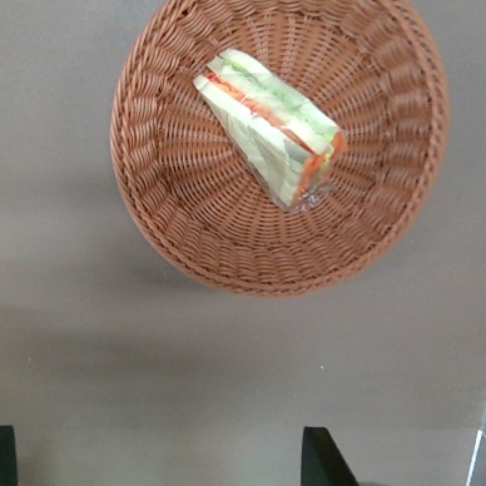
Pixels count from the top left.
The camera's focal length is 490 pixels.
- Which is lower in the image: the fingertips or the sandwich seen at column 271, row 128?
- The fingertips.
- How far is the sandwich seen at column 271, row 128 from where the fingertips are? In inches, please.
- 10.8 in.
